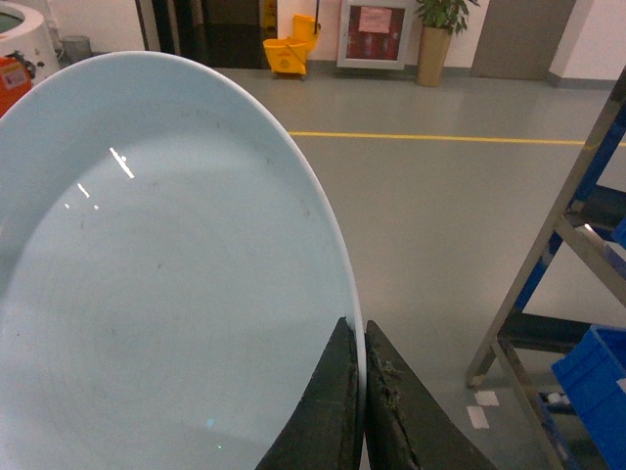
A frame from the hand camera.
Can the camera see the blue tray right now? Yes.
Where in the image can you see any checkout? The camera can't see the checkout from here.
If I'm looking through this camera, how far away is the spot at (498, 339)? Around 107.4 cm.
